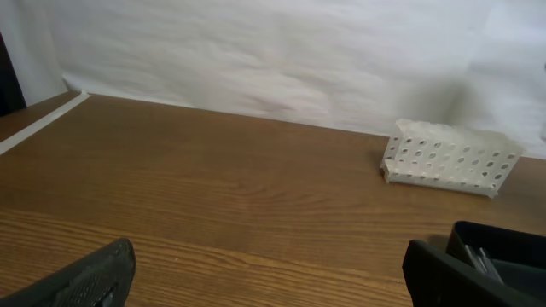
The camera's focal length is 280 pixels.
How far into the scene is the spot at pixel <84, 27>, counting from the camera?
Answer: 59.6 centimeters
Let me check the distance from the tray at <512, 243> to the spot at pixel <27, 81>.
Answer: 92.6 centimeters
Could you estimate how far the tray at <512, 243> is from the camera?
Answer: 32.1 centimeters
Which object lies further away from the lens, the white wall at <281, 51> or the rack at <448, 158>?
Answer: the white wall
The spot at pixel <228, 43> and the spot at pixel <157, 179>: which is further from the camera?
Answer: the spot at pixel <228, 43>
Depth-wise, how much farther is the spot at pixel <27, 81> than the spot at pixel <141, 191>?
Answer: 24.4 centimeters
